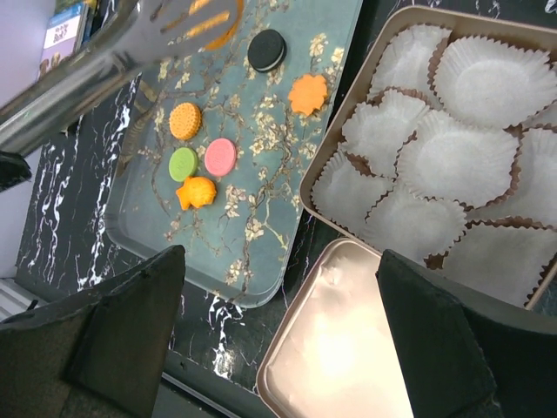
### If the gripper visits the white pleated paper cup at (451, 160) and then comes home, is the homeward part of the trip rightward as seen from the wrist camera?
No.

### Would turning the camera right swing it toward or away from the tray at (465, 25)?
Toward.

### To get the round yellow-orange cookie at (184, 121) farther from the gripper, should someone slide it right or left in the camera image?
Left.

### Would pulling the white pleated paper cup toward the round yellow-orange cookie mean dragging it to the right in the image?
No.

